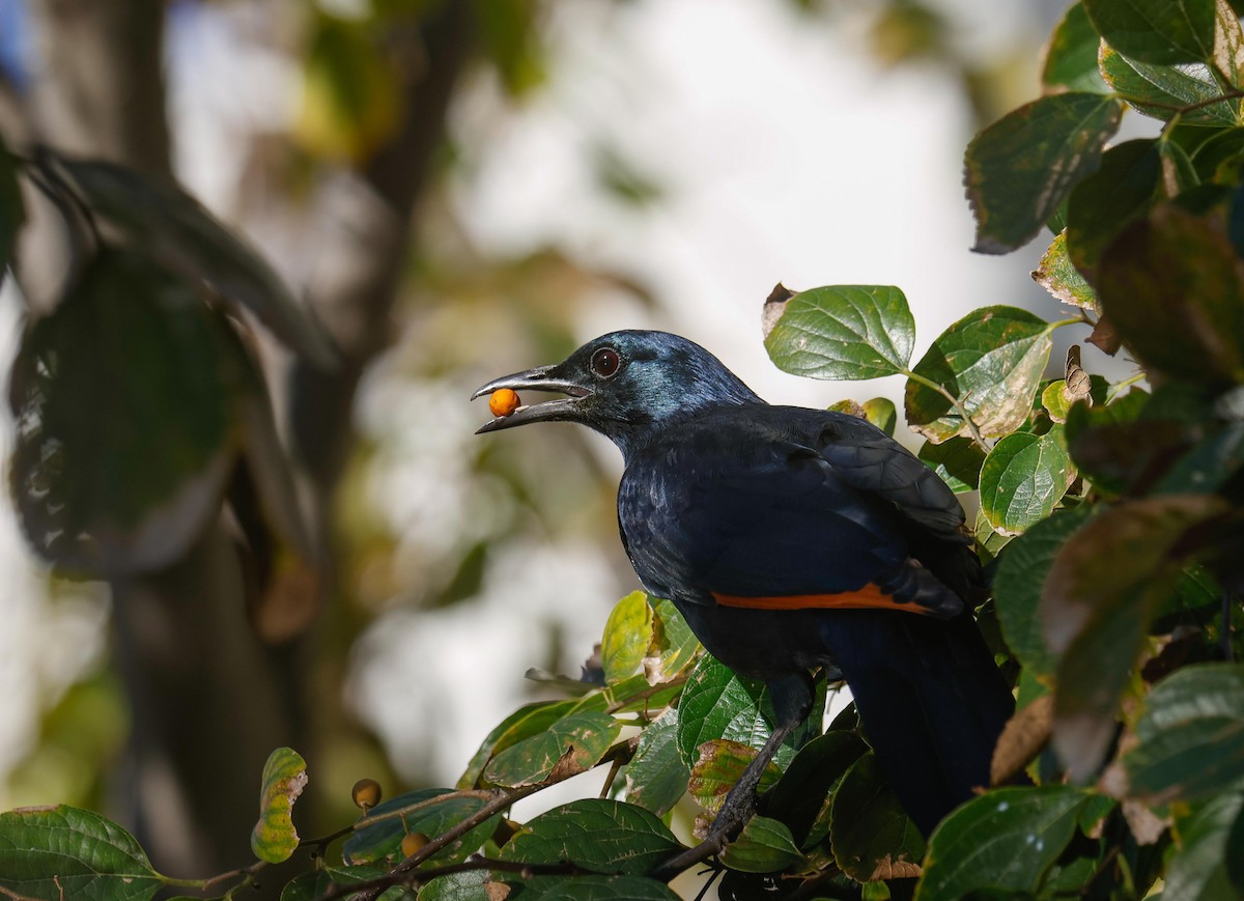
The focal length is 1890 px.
Does the green leaf at (123, 418) measure less than 0.1 meters from side to side?
Yes
is the black bird over 0.16 meters wide
No
Could you work out the distance between the green leaf at (123, 418) and the black bird at (794, 555)? Roughly is fine.
0.24 meters
What depth does the camera see the green leaf at (123, 418) at? Roughly is fine.
0.38 meters
